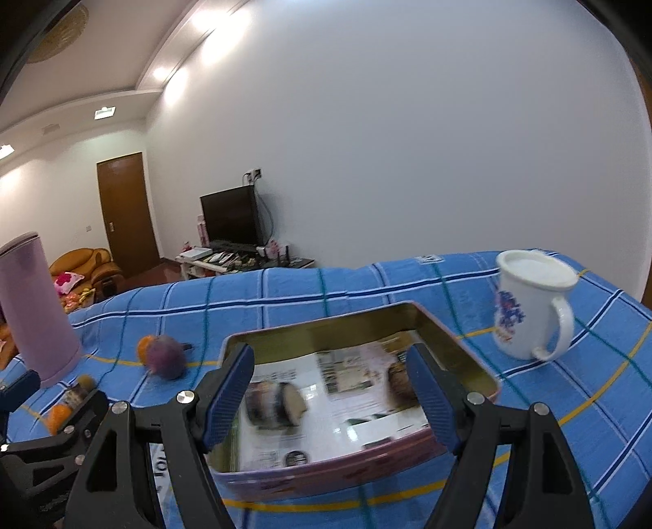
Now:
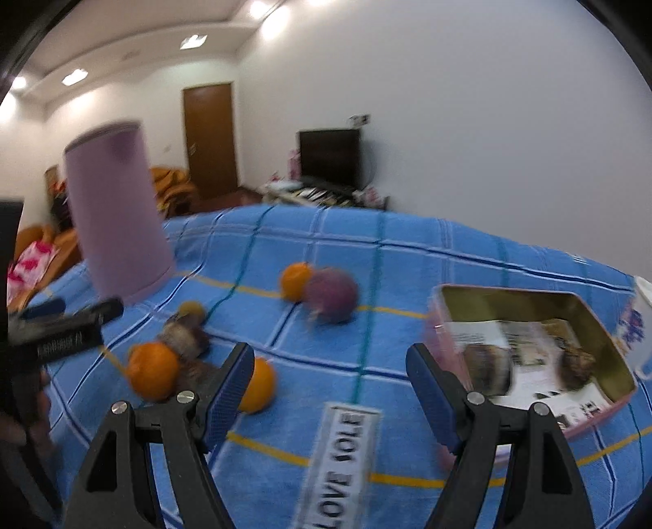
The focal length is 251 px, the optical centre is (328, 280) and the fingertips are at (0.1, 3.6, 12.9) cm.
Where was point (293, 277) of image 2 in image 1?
[143, 347]
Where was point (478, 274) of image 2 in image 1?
[295, 313]
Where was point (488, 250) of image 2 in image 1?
[307, 287]
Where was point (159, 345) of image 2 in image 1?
[62, 405]
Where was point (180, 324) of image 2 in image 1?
[74, 390]
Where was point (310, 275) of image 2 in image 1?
[148, 345]
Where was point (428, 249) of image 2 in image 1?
[246, 302]
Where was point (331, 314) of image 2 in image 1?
[161, 374]
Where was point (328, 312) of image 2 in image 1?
[159, 372]
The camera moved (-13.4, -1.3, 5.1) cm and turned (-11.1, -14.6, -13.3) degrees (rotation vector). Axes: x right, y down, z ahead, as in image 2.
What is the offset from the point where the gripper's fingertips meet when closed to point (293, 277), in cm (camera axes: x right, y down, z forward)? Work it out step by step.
Same point in image 1: (143, 347)
Lens distortion: too large to triangulate
Depth by eye ≈ 24.8 cm
Right of the camera = (x - centre x) · depth / focal length = (293 - 328) · 24.8 / 251 = -3.5 cm
Down from the camera = (y - centre y) · depth / focal length = (277 - 280) · 24.8 / 251 = -0.3 cm
From the fingertips = (right, down, depth) - fingertips = (-3.5, -0.3, 24.8) - (0.1, 3.6, 12.9) = (-3.6, -3.9, 11.9) cm
Is that point where the fingertips would close? no
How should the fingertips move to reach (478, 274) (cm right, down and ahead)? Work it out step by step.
Same point in image 1: (295, 313)
Lens distortion: too large to triangulate
Depth by eye ≈ 24.6 cm
Right of the camera ≈ 16.8 cm
Down from the camera ≈ -0.6 cm
From the fingertips = (right, down, depth) - fingertips = (16.8, -0.6, 24.6) - (0.1, 3.6, 12.9) = (16.7, -4.2, 11.7) cm
Is that point where the fingertips would close? no
